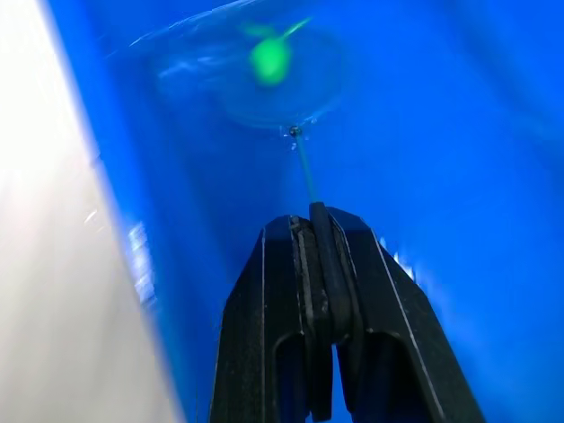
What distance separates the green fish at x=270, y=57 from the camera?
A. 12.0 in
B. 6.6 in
B. 6.6 in
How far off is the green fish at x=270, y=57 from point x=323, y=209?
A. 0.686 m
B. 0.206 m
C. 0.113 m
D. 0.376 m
C. 0.113 m
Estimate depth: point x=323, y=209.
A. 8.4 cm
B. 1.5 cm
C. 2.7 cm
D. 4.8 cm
A. 8.4 cm
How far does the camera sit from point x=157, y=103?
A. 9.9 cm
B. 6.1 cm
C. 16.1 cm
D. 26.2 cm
C. 16.1 cm
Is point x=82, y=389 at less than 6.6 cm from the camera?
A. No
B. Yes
A. No
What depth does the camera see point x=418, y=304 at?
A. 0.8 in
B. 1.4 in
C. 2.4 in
C. 2.4 in
